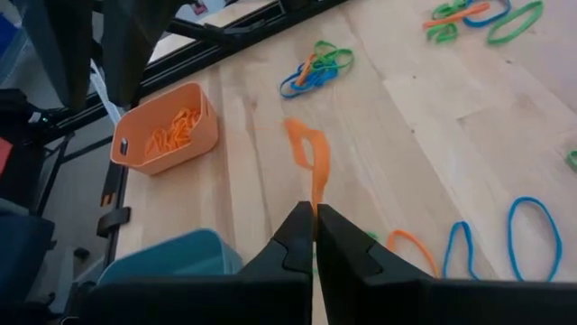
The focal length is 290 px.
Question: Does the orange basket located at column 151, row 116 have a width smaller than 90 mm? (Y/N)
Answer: N

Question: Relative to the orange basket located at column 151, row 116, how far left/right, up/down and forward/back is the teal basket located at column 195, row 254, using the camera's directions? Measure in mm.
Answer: right by 118, down by 177, back by 143

